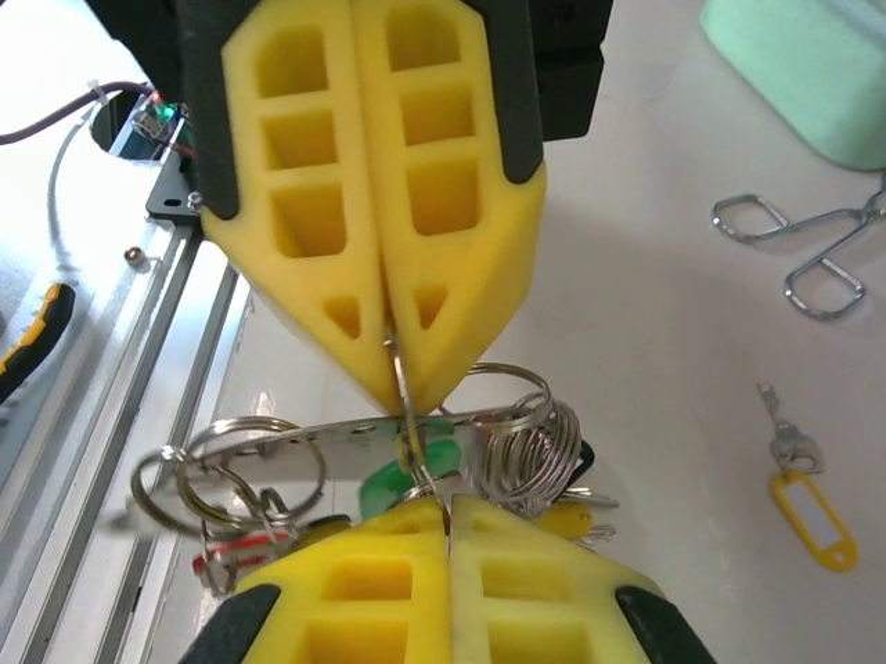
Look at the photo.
Give me the position of the key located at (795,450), taking the gripper's closed fingertip point as the reference, in meters along the camera axes (x right, y up, z forward).
0.183, -0.028, 0.186
Using camera axes x right, y up, z forward, what displacement in meters would take the gripper's fingertips to the yellow tag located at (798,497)?
0.175, -0.048, 0.172
